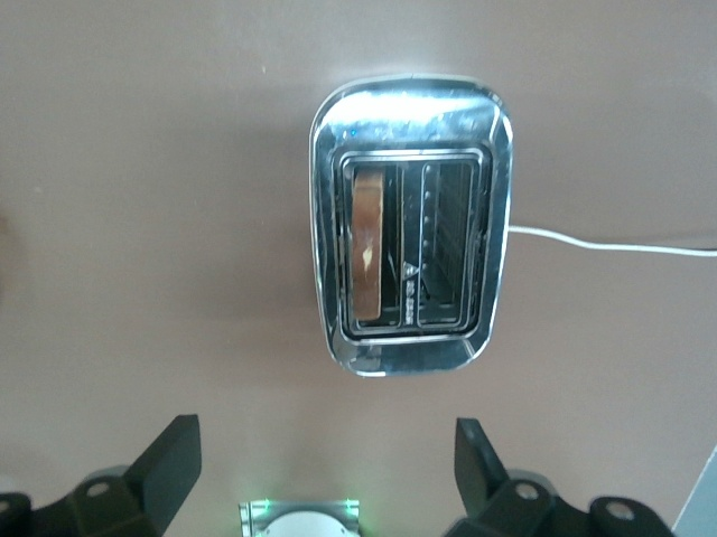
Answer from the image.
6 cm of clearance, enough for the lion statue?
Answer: This photo doesn't show any lion statue.
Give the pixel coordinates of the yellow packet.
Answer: I don't see any yellow packet in this image.
Point to the bread.
Answer: (x=365, y=245)
Looking at the chrome-topped toaster, how wide is it? Tell me briefly.
Answer: About 15.6 cm across.
